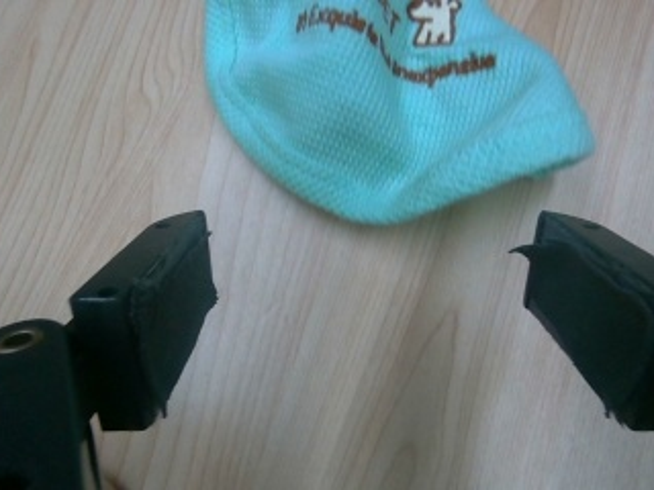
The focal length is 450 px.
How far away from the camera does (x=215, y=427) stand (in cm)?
16.4

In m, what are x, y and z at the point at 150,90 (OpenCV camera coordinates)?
(-0.081, -0.070, 0.204)

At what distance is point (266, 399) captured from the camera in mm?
163

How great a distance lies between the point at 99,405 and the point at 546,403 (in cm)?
13.4

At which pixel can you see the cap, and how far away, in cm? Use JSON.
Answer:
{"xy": [395, 101], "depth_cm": 16.3}

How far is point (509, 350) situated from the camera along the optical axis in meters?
0.151

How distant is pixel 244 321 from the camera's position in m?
0.171

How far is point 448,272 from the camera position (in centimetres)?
16.0

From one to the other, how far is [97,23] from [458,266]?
8.16 inches

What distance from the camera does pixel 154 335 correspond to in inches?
2.98

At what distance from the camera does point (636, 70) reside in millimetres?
164

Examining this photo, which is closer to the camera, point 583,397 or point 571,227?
point 571,227

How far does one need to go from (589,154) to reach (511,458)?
10.4cm

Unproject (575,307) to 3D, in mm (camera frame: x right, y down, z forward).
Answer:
(49, 12, 85)

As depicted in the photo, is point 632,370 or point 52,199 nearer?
point 632,370

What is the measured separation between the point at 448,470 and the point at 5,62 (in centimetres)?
27.4

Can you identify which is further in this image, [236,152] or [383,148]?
[236,152]

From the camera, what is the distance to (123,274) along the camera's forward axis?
0.076 metres
